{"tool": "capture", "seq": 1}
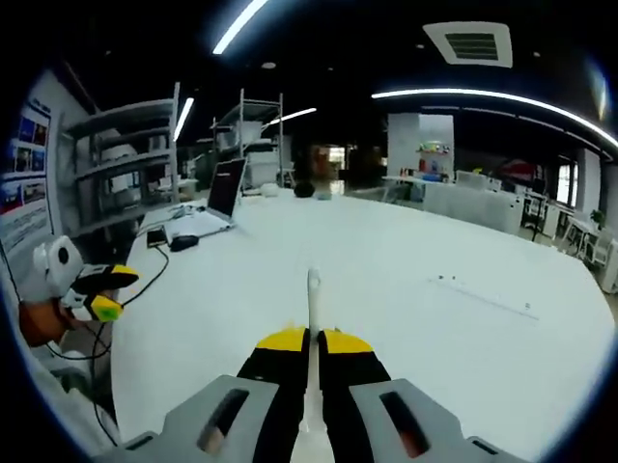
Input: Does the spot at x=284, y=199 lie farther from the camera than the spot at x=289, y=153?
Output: no
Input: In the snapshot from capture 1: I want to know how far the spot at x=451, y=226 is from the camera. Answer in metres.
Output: about 0.696 meters
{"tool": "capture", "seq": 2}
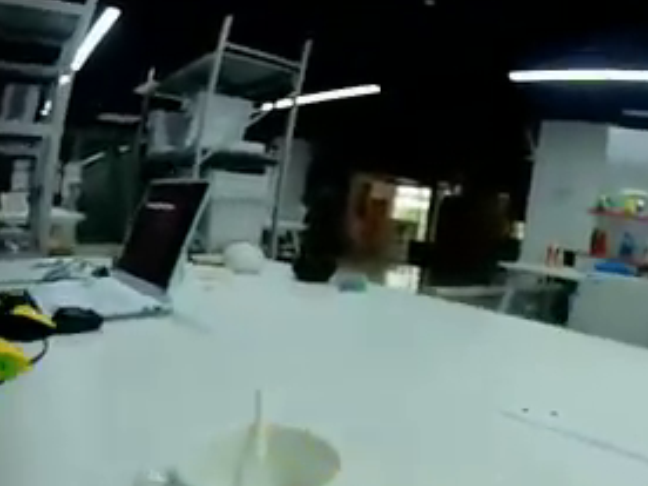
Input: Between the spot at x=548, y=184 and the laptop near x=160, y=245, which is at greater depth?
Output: the spot at x=548, y=184
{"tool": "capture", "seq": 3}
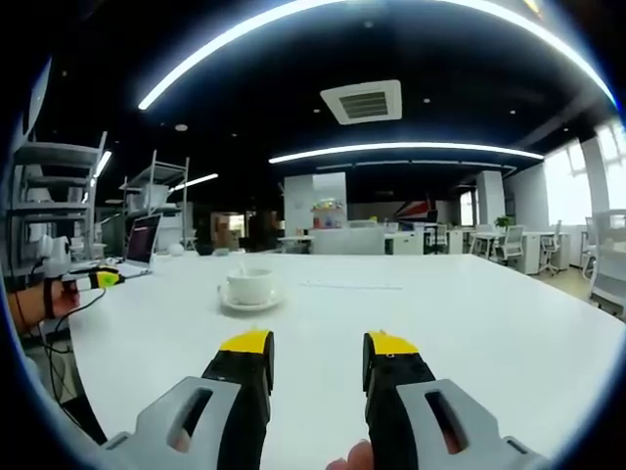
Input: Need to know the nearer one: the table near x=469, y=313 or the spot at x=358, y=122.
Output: the table near x=469, y=313
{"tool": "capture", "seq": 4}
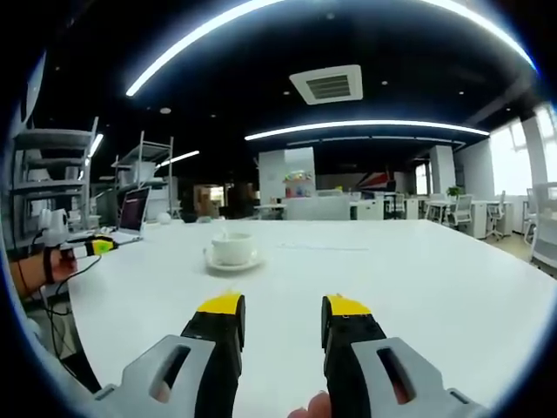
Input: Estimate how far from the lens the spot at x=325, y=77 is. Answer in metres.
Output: about 1.873 meters
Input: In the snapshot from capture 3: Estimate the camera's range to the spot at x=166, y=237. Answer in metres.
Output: about 2.191 meters
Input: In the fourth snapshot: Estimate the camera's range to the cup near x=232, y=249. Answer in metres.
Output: about 0.365 meters
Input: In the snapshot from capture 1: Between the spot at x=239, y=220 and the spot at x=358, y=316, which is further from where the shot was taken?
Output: the spot at x=239, y=220
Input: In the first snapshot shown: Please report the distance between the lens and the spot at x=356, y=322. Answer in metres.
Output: about 0.275 meters
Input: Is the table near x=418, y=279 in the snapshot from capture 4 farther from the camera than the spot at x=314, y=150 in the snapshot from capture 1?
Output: no
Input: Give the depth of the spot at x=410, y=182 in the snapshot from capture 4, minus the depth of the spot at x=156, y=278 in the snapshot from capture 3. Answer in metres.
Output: 4.148 meters
